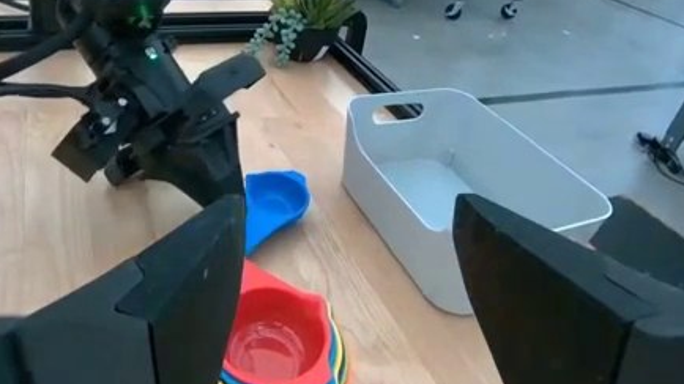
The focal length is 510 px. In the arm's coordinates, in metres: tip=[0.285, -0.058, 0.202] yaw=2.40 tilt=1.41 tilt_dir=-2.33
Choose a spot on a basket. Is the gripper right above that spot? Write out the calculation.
Basket: at (434, 156)
Where the gripper would land: below the image
Offset right in the image ≈ 0.153 m
Offset up in the image ≈ 0.351 m
Image right, in the arm's axes = (cos(yaw), sin(yaw)) = (cos(2.40), sin(2.40)) = (-0.737, 0.675)
Image up, in the arm's axes = (-sin(yaw), cos(yaw)) = (-0.675, -0.737)
Move = offset right × image right + offset up × image up = 0.153 × (-0.737, 0.675) + 0.351 × (-0.675, -0.737) = (-0.350, -0.155) m
New position = tip + move = (0.285, -0.058) + (-0.350, -0.155) = (-0.065, -0.213) m
Distance to move = √((-0.350)² + (-0.155)²) = 0.383 m
Lined up (within 0.02 m)? 0.383 ≥ 0.02, so no
